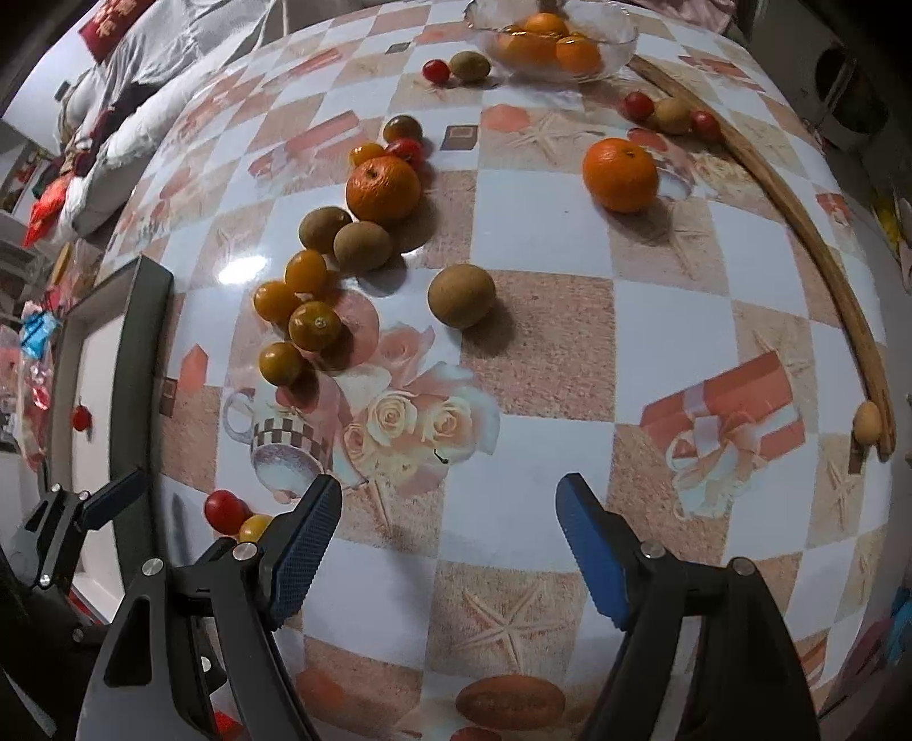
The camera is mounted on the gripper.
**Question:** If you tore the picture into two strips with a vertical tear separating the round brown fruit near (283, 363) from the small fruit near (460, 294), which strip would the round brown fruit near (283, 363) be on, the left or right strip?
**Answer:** left

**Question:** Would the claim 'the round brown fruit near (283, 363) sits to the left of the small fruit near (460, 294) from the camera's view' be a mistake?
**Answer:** no

